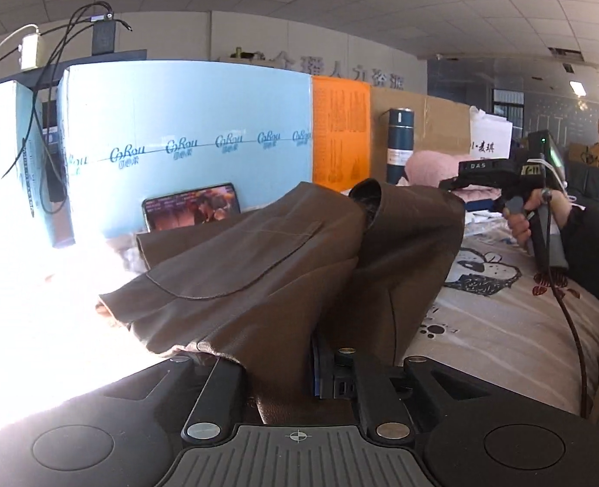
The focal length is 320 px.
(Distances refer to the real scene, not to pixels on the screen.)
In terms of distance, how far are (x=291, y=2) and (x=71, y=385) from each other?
4283 millimetres

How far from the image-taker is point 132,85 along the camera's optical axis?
13.98 inches

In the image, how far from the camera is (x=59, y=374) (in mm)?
167

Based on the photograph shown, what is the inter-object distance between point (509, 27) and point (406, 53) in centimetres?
243.2

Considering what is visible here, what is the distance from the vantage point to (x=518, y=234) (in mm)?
328

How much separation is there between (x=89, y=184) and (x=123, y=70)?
0.523 ft

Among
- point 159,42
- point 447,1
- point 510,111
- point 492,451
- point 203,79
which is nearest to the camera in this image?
point 492,451

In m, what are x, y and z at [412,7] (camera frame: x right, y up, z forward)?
(1.378, 2.921, 3.023)

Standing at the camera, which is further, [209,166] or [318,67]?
[318,67]

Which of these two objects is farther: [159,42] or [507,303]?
[159,42]

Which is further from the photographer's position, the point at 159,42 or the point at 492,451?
the point at 159,42

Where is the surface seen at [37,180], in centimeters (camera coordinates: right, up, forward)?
(-38.2, 9.7, 35.1)

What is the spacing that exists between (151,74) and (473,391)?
47.6 cm

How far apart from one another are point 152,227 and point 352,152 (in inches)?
19.83

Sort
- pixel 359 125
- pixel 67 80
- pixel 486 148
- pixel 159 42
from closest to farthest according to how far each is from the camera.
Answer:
pixel 67 80, pixel 359 125, pixel 486 148, pixel 159 42

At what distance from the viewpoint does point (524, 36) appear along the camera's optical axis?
290.4 cm

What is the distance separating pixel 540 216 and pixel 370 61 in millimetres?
5414

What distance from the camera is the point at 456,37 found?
3778 mm

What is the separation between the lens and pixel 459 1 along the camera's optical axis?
2563 mm

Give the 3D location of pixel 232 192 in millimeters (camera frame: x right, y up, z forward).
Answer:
(-108, 81, 506)

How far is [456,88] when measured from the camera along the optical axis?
5.305m

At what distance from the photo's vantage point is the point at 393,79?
505.6cm

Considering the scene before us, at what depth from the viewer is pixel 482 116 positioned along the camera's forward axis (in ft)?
2.988
